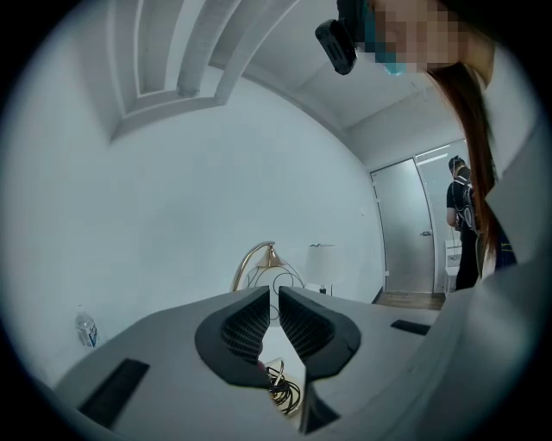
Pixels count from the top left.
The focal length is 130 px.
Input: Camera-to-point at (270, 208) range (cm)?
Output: 69.1 cm
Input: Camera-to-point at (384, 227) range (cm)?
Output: 198.6 cm
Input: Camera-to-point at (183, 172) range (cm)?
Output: 46.0 cm
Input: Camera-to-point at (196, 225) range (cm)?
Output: 46.7 cm
